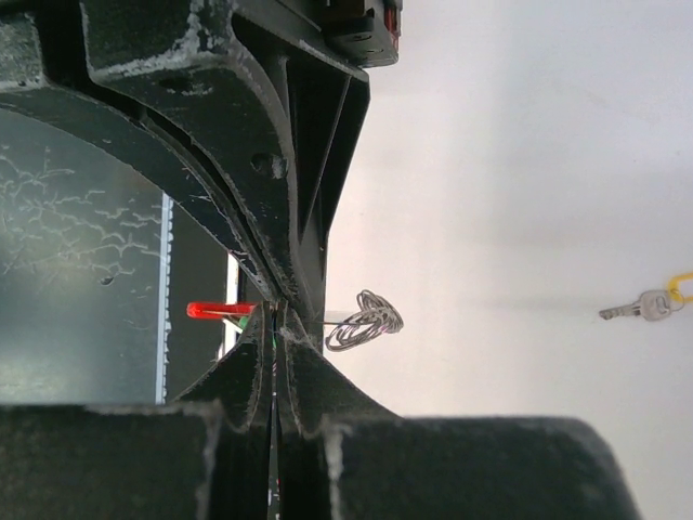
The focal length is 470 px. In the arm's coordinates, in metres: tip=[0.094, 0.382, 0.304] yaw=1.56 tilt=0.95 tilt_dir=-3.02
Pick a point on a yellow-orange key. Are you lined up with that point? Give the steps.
Yellow-orange key: pixel (692, 286)
Going straight down, the gripper lands at: (335, 292)
Offset right in the image ≈ 0.296 m
Offset up in the image ≈ 0.005 m
Image right, in the arm's axes = (cos(yaw), sin(yaw)) = (cos(1.56), sin(1.56)) = (0.011, 1.000)
Image up, in the arm's axes = (-sin(yaw), cos(yaw)) = (-1.000, 0.011)
Move = offset right × image right + offset up × image up = 0.296 × (0.011, 1.000) + 0.005 × (-1.000, 0.011) = (-0.002, 0.296) m
Goal = tip + move = (0.094, 0.382) + (-0.002, 0.296) = (0.092, 0.678) m
Length of the move = √((-0.002)² + 0.296²) = 0.296 m
Lined up (within 0.02 m)? 0.296 ≥ 0.02, so no
